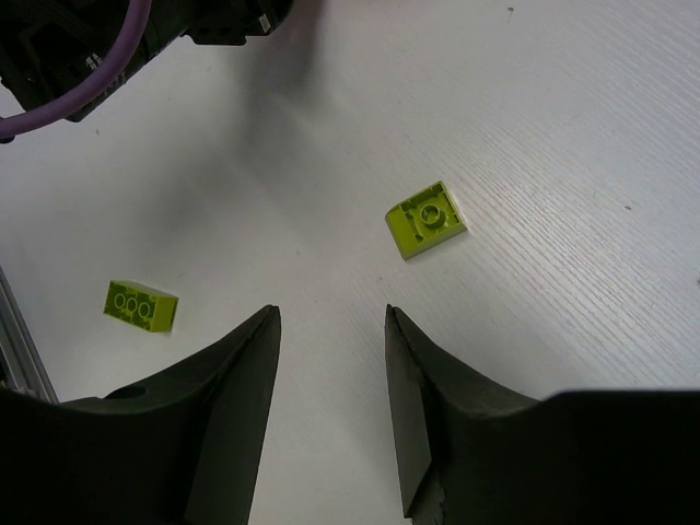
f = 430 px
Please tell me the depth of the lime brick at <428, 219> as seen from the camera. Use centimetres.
From the lens, the lime brick at <428, 219> is about 28.5cm away.

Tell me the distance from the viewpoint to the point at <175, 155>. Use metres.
The range from the camera to the point at <175, 155> is 0.399m.

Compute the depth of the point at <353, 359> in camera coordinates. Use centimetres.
Looking through the camera, the point at <353, 359> is about 30.9cm away.

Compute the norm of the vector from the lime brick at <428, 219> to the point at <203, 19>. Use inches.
A straight line from the lime brick at <428, 219> to the point at <203, 19> would be 7.3in long.

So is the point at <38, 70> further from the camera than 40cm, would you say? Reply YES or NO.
NO

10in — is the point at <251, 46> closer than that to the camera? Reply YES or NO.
NO

